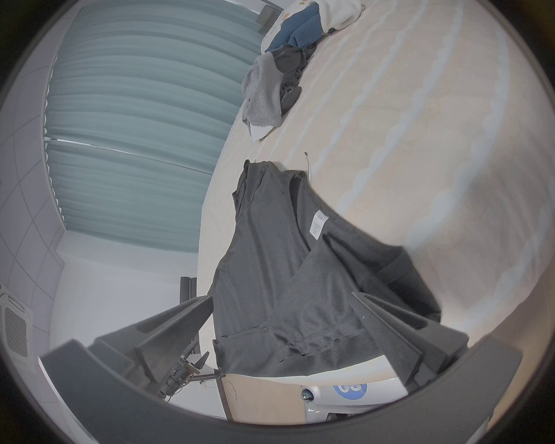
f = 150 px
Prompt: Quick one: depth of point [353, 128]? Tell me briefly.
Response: I'd estimate 0.156 metres.

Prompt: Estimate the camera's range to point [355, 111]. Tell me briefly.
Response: The depth is 0.154 metres.

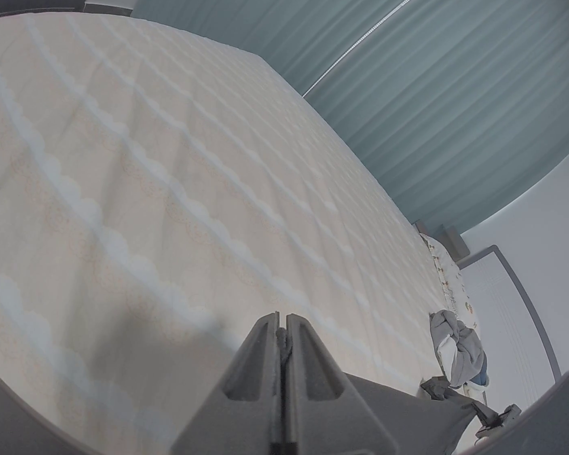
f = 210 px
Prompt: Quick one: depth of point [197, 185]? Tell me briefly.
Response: I'd estimate 0.203 metres.

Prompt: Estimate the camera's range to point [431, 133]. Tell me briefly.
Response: The depth is 1.158 metres.

